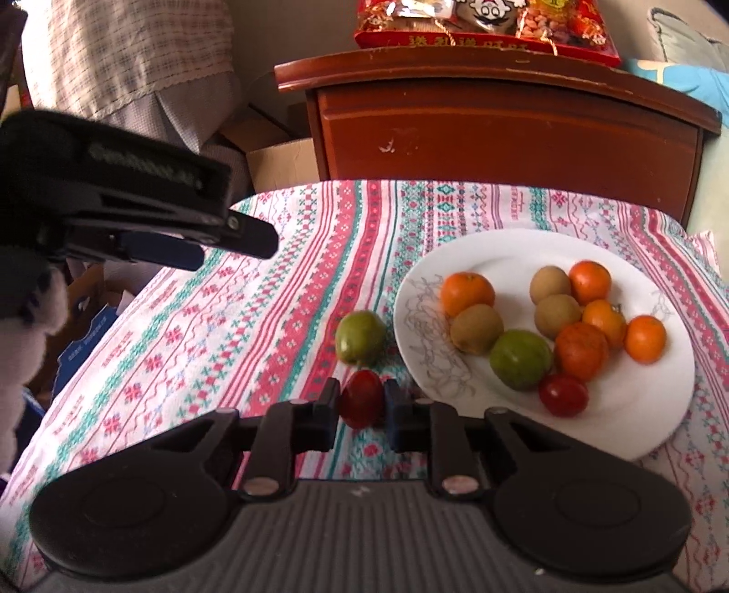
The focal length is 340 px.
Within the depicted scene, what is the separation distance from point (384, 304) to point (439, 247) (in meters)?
0.065

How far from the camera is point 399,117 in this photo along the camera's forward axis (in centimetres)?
27.8

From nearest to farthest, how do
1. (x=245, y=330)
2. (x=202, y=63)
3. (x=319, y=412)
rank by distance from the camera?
(x=319, y=412)
(x=245, y=330)
(x=202, y=63)

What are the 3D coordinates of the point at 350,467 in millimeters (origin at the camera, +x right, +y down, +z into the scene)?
(-4, 74, 145)

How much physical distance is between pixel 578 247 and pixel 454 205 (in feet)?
0.415

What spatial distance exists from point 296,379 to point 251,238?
0.088 metres

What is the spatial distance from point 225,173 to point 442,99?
0.814ft

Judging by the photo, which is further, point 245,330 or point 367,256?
point 367,256

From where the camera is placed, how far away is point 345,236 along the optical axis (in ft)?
1.019

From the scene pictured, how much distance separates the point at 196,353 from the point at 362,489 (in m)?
0.195

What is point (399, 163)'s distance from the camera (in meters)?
0.308

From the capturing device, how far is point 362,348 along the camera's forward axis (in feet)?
0.602

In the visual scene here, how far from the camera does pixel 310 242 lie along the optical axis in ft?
1.031

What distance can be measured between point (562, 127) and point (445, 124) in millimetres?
117

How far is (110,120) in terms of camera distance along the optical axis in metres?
0.322

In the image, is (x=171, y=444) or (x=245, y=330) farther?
(x=245, y=330)

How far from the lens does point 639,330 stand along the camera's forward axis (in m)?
0.147

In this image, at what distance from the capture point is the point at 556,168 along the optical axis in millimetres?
275

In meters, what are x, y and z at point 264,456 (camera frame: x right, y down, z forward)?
(-0.021, 0.032, 0.067)

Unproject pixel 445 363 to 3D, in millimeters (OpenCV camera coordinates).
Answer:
(44, 29, 171)

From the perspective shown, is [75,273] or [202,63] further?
[75,273]

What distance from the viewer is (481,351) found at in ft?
0.562

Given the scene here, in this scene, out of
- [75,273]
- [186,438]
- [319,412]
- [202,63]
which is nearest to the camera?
[186,438]
